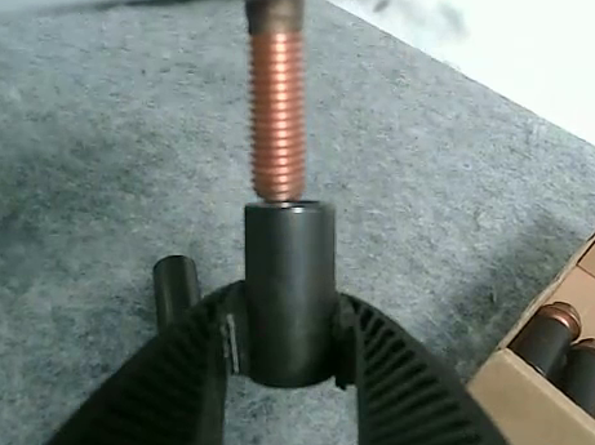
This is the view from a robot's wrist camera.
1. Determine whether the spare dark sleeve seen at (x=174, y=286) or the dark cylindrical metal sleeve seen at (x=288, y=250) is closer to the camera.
Should be the dark cylindrical metal sleeve.
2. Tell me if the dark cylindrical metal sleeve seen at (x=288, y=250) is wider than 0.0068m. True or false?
True.
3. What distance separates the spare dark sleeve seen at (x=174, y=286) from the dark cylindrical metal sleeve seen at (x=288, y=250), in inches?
Best guess: 5.4in.
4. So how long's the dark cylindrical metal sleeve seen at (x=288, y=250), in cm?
About 3.4cm, I think.
